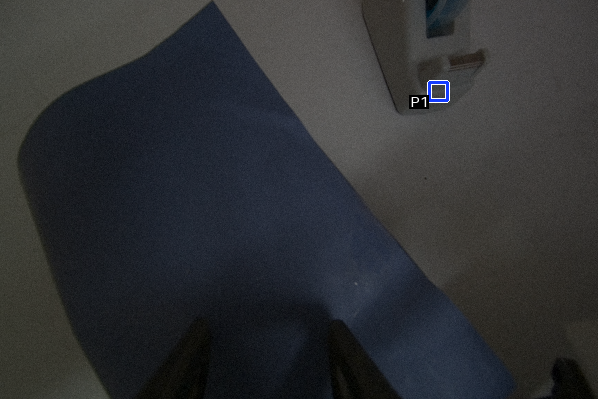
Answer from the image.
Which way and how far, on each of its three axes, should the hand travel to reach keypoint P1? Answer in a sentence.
Keypoint P1 is 0.127 m to the right, 0.079 m up and 0.123 m forward.
